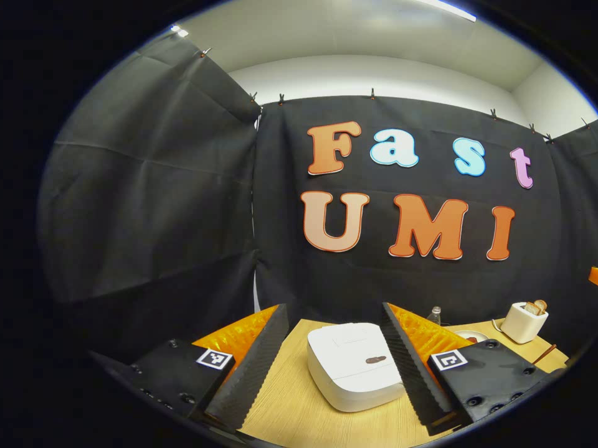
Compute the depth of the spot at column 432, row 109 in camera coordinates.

73.6 cm

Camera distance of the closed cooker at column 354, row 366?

30.4 cm

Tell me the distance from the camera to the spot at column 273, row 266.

109.0 cm

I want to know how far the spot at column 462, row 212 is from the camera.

67.5 cm

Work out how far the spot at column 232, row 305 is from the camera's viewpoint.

87.1 cm

